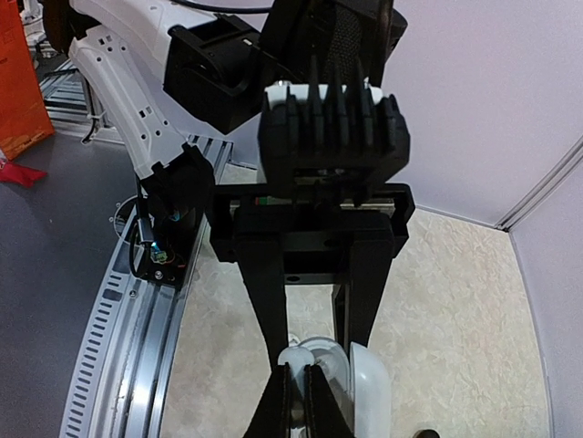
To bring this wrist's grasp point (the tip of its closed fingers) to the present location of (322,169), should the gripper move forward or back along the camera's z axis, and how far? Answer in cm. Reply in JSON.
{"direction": "back", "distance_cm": 1.7}

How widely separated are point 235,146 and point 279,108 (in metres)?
0.565

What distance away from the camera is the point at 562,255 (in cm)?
51.1

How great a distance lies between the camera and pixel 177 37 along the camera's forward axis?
0.182 m

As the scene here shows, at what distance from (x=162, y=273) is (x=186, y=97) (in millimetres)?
279

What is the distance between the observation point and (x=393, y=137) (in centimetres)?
6.3

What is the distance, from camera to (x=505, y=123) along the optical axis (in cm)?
48.7

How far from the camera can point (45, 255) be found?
373 millimetres

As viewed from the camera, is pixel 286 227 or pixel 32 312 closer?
pixel 286 227

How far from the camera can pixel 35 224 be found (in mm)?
395

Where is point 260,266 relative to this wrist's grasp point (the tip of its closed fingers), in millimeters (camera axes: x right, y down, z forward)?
(-15, -32, 35)

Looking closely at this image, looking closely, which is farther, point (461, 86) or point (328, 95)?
point (461, 86)

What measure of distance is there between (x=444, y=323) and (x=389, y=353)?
0.131 meters

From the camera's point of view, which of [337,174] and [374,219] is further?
[374,219]

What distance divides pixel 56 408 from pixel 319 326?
15.20 inches

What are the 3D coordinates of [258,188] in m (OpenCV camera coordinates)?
(-0.016, -0.014, 0.144)

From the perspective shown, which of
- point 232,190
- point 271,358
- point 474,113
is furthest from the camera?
point 474,113

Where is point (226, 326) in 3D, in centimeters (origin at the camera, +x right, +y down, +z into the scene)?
(-9.0, 14.7, 39.8)

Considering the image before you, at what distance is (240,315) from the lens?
41.3 cm

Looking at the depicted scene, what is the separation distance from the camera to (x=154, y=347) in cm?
35.4

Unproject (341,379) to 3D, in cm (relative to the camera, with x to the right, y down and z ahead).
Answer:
(1.7, 5.8, 10.1)

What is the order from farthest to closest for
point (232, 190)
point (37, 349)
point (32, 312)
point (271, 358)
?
point (32, 312) → point (37, 349) → point (232, 190) → point (271, 358)

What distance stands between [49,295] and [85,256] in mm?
82

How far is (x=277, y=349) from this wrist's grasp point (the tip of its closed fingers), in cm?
3.0

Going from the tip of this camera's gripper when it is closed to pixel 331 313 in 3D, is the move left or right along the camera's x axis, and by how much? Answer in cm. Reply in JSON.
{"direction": "right", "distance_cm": 5.5}

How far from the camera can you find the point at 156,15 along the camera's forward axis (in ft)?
0.619

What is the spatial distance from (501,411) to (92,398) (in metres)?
0.640
